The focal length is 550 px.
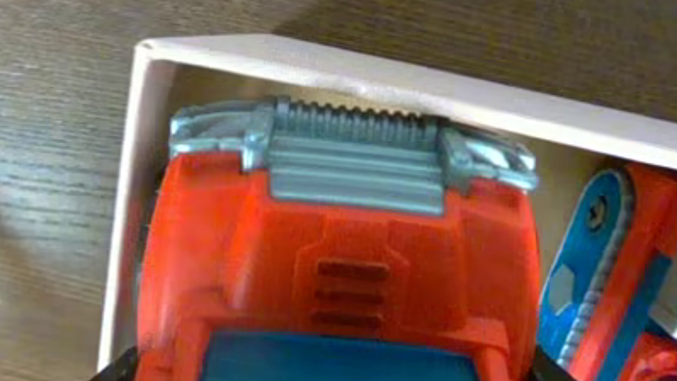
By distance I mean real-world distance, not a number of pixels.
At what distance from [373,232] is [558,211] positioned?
13.3 cm

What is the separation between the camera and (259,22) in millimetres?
178

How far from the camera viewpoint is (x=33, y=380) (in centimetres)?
22.5

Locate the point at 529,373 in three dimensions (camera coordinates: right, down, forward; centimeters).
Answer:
(2.7, 2.6, 8.0)

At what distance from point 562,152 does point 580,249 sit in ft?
0.105

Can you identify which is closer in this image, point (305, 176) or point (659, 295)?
point (305, 176)

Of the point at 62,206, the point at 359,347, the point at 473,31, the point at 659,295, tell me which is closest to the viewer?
the point at 359,347

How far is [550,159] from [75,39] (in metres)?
0.165

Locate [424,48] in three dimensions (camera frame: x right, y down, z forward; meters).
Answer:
(0.028, -0.046, 0.178)

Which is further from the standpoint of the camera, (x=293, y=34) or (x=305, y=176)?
(x=293, y=34)

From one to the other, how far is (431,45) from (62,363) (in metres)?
0.190

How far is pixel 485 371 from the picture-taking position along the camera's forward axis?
0.076 m

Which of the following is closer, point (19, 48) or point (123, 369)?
point (123, 369)

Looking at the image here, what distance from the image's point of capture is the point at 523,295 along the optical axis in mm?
81

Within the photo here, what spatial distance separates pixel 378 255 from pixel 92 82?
0.496ft

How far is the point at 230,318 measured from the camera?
75 mm

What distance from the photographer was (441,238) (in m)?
0.076

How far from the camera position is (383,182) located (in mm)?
80

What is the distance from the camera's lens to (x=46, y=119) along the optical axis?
19.2 cm

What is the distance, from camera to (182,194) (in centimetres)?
7.9

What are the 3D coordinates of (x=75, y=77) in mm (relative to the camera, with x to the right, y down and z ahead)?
(-92, -40, 187)

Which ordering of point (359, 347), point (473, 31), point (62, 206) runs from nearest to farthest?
point (359, 347) < point (473, 31) < point (62, 206)

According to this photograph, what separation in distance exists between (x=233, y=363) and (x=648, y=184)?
0.435ft
